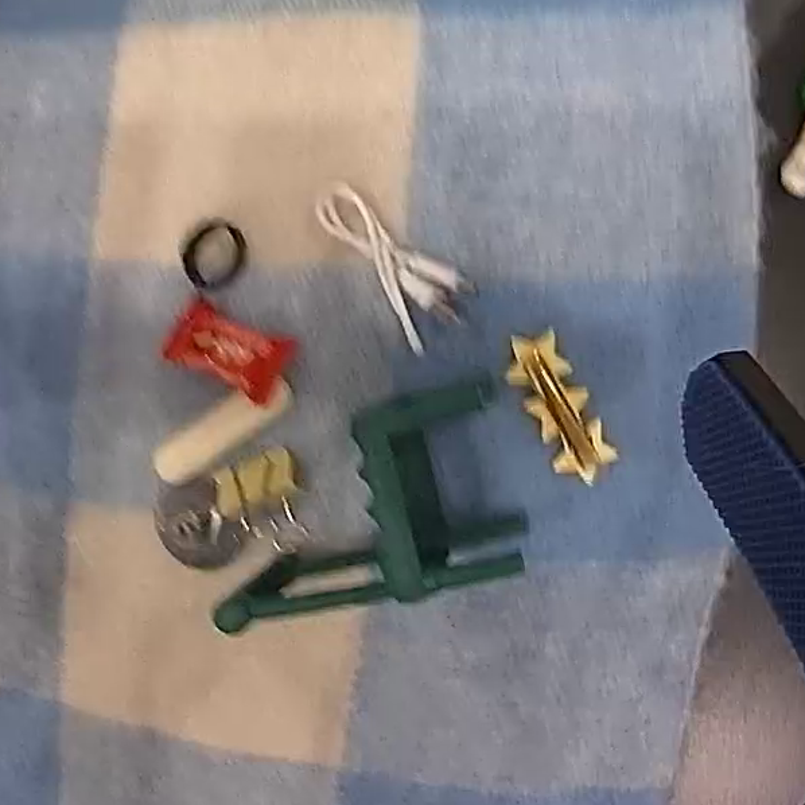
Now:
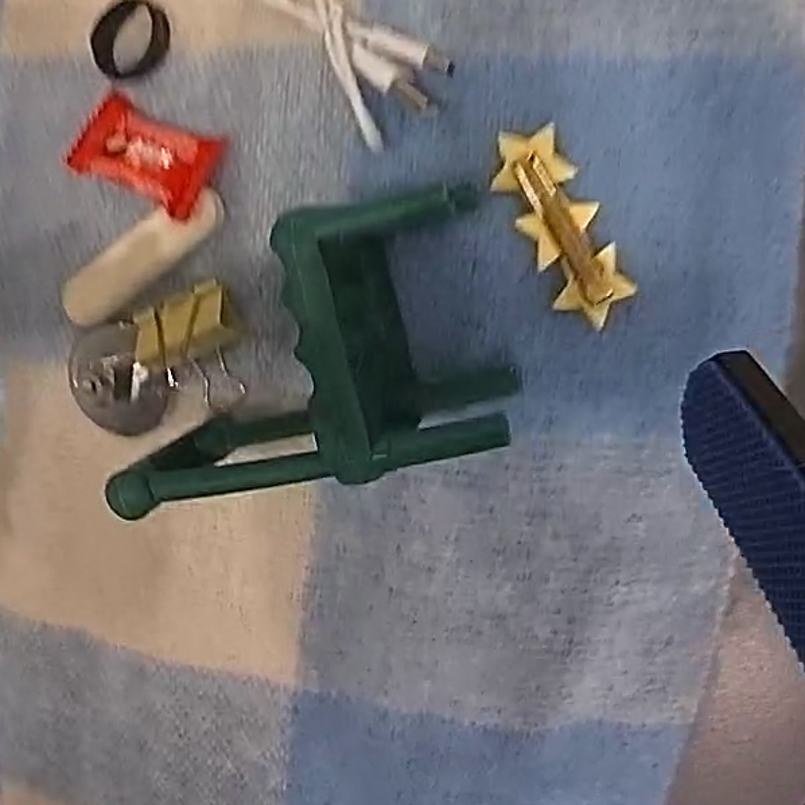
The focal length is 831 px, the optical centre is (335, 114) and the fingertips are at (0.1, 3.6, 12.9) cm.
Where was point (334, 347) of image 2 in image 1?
[395, 498]
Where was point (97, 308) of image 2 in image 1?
[184, 470]
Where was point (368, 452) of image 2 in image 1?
[420, 578]
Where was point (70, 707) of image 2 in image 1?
[139, 793]
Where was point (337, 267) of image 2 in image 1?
[392, 439]
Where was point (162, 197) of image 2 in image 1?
[244, 385]
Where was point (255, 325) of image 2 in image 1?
[317, 485]
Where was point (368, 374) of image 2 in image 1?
[419, 525]
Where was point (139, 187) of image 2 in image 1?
[224, 377]
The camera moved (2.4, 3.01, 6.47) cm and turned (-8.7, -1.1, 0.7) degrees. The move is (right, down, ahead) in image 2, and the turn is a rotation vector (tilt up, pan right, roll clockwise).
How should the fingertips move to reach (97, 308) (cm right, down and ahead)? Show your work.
In image 1: (184, 470)
Lens distortion: large, but it mostly cancels out here
With the camera's turn undone = (184, 470) rotated by (8.7, 1.1, -0.7) degrees = (211, 329)
Parallax in x = 211 − 97 = 114 px
Pixels from centre = 211 − 335 = -124 px
Depth = (focal length × move right − pixels from centre × move ahead) / parallax = (831 × 2.4 − (-124) × 6.47) / 114 = (1994.4 − (-802.28)) / 114 = 2796.68 / 114 = 24.5 cm
Right of the camera ≈ -7.4 cm
Down from the camera ≈ 6.0 cm
From the fingertips = (right, down, depth) − fingertips = (-7.4, 6.0, 24.5) − (0.1, 3.6, 12.9) = (-7.5, 2.4, 11.6) cm
Would the fingertips close on that exact spot? no
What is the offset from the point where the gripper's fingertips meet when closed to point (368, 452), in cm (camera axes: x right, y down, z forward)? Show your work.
In image 1: (420, 578)
Lens distortion: too large to triangulate
Depth by eye ≈ 16.9 cm
Right of the camera ≈ 0.7 cm
Down from the camera ≈ 7.3 cm
From the fingertips = (right, down, depth) − fingertips = (0.7, 7.3, 16.9) − (0.1, 3.6, 12.9) = (0.6, 3.7, 4.0) cm
Would the fingertips close on that exact spot? no
